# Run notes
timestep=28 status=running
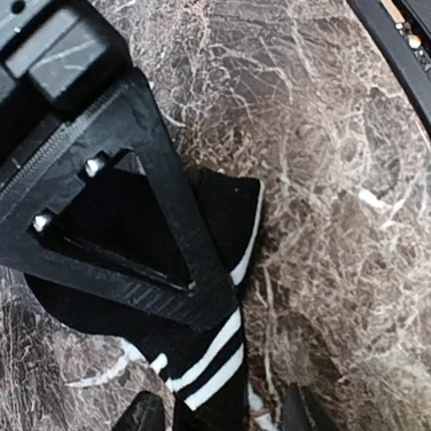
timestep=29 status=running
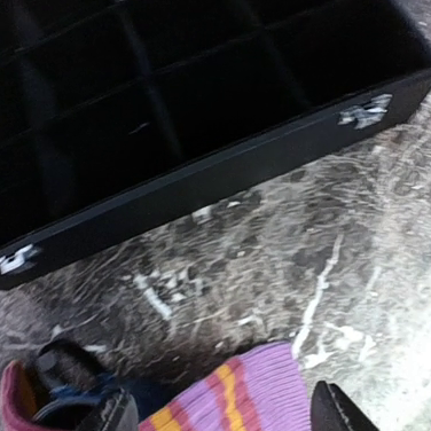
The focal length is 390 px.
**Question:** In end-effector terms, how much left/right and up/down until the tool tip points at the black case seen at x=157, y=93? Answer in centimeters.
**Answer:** 4.0 left, then 4.5 up

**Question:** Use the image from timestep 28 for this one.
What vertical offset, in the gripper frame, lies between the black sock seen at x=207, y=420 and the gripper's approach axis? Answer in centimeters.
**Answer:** 3.1 down

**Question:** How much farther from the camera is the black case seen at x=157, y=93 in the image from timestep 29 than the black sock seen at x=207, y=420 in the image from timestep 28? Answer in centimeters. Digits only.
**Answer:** 13.4

